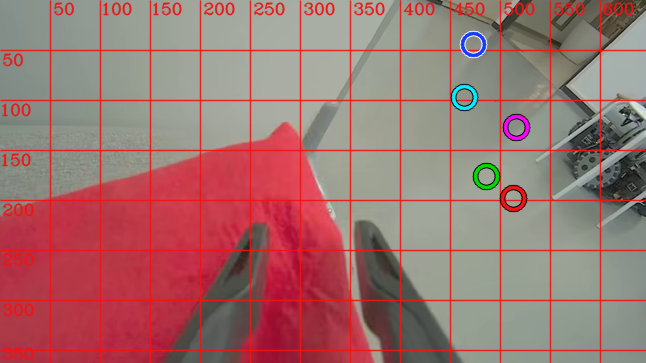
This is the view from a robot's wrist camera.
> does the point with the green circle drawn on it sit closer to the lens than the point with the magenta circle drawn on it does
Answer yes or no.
yes
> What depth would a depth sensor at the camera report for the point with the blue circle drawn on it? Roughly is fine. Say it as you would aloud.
three hundred centimetres
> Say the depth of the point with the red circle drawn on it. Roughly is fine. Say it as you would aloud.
one hundred sixty-four centimetres
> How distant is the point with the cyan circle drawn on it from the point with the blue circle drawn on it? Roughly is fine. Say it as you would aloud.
one hundred eleven centimetres
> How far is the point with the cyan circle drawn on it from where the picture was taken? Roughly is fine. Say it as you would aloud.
two hundred seventeen centimetres
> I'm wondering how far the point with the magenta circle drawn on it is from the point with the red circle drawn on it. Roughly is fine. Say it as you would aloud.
seventy-five centimetres
